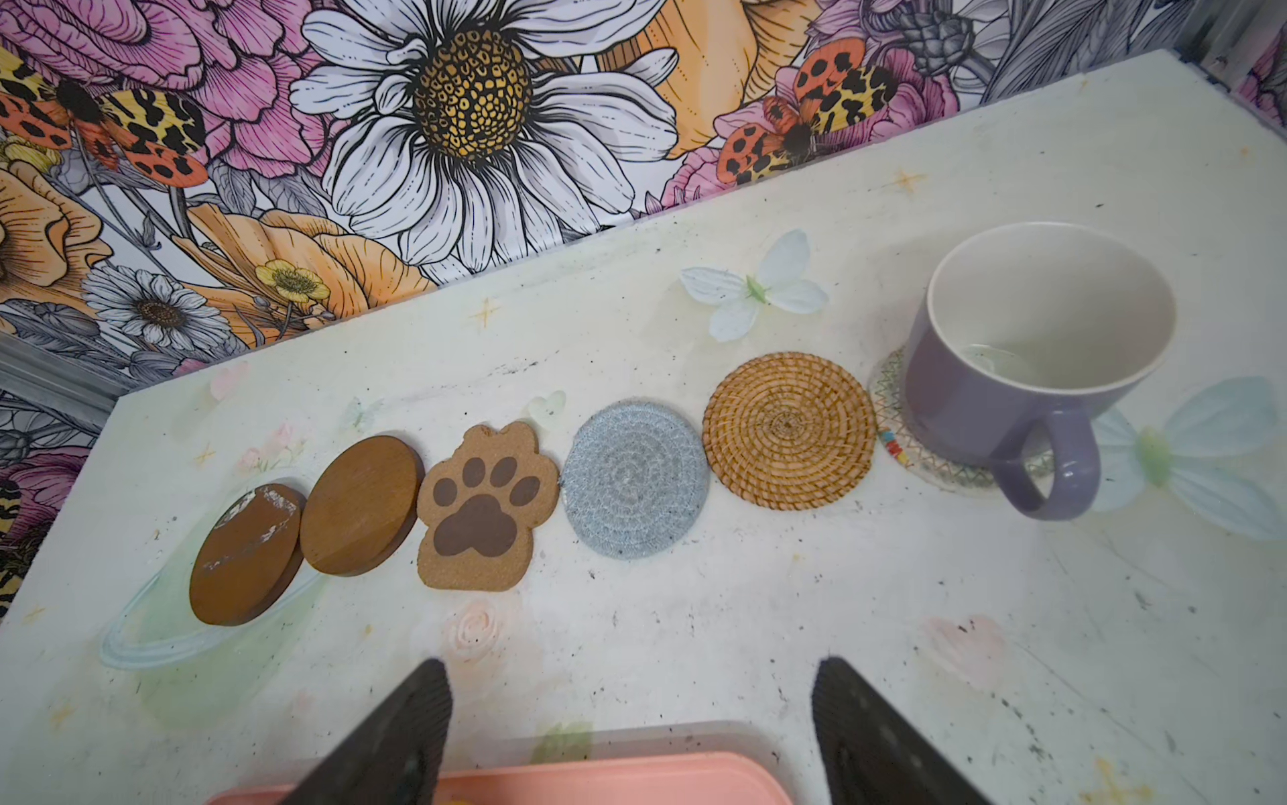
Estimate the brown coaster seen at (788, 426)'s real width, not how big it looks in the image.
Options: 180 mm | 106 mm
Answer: 106 mm
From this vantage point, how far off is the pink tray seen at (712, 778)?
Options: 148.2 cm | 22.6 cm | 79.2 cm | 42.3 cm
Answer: 22.6 cm
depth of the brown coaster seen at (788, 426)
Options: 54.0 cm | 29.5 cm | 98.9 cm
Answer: 29.5 cm
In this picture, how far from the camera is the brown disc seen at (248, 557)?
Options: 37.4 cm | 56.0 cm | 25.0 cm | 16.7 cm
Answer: 37.4 cm
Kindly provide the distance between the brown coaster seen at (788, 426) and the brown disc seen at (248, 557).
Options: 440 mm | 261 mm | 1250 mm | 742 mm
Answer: 440 mm
